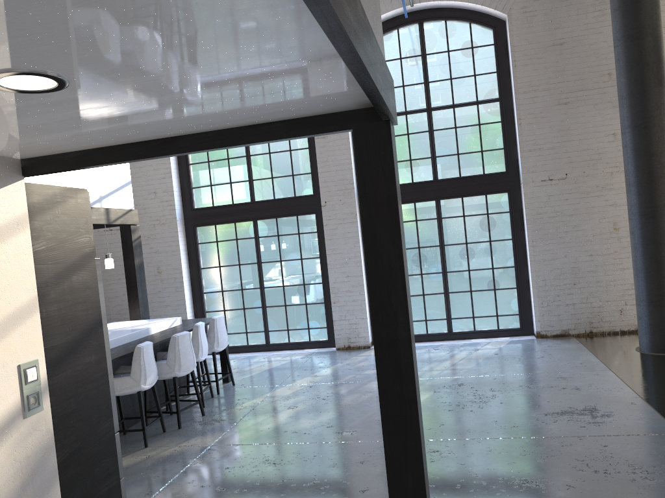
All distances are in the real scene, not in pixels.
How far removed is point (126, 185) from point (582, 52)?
6529mm

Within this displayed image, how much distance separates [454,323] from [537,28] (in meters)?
4.50

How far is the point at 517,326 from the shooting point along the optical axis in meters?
8.82

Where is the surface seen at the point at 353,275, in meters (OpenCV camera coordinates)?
(0.33, 0.28, 8.99)

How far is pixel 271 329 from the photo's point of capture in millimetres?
9646

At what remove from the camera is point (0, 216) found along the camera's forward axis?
8.83ft

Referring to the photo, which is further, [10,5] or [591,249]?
[591,249]

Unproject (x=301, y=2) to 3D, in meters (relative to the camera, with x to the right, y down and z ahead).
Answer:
(-0.07, -0.59, 1.33)

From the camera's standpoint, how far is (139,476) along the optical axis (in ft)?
15.2

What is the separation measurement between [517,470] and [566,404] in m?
1.59

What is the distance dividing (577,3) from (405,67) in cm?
255

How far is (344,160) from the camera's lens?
893cm

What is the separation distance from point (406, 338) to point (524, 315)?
6903 millimetres

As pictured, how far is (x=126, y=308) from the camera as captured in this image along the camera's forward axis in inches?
387

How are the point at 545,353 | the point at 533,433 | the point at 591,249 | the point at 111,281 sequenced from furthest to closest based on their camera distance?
the point at 111,281 → the point at 591,249 → the point at 545,353 → the point at 533,433

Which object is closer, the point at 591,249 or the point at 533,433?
the point at 533,433

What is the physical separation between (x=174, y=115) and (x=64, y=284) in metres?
1.45

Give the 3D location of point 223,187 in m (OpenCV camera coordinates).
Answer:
(-1.83, -1.18, 9.70)

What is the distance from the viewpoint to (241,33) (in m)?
1.49

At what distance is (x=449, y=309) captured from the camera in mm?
8993

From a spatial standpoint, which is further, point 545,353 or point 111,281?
point 111,281

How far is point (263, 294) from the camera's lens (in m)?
9.62

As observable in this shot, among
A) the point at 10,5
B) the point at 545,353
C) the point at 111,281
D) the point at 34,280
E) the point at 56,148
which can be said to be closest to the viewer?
the point at 10,5
